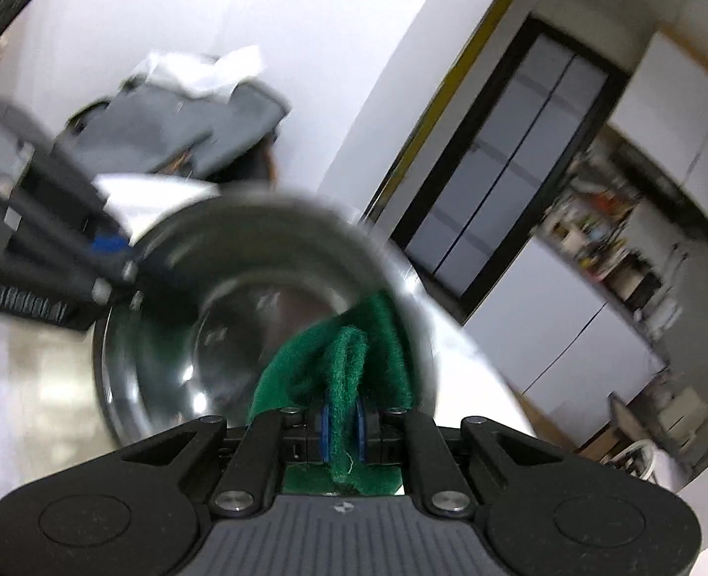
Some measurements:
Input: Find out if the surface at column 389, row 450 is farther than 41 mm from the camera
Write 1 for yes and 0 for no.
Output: 1
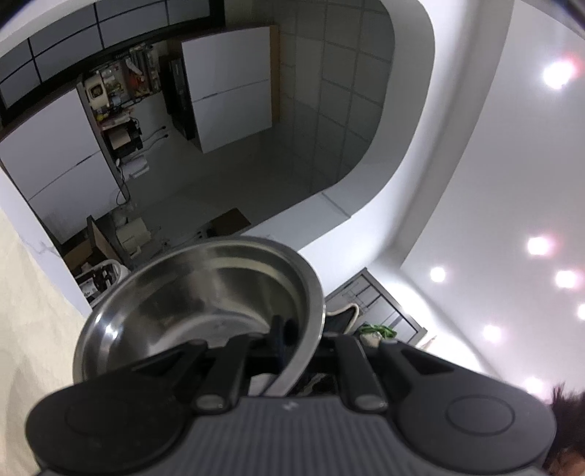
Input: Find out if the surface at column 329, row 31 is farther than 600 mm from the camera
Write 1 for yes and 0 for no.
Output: 1
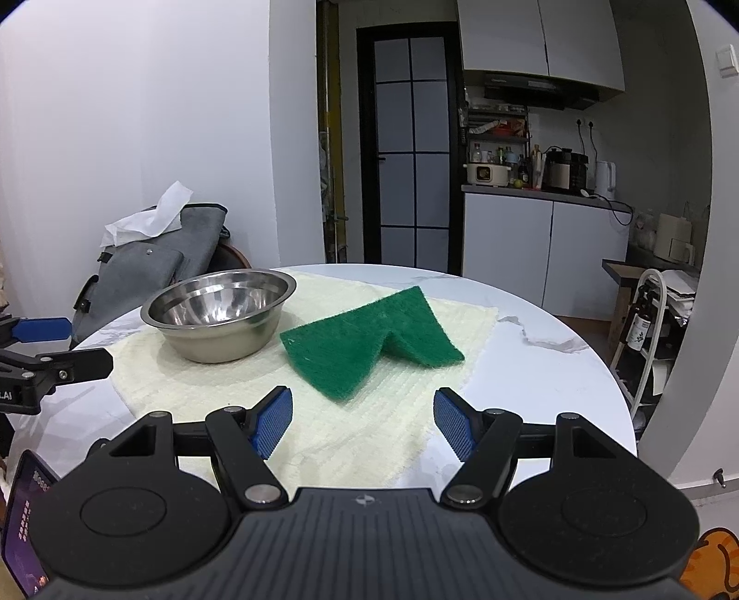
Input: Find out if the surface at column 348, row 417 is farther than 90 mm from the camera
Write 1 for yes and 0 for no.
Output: 1
